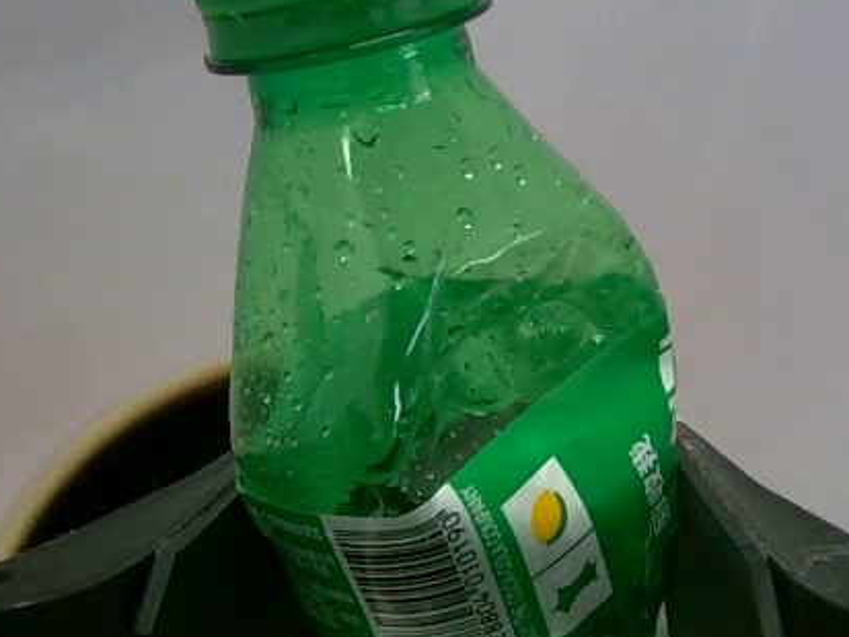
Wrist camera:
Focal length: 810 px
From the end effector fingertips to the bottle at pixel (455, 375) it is two inches.
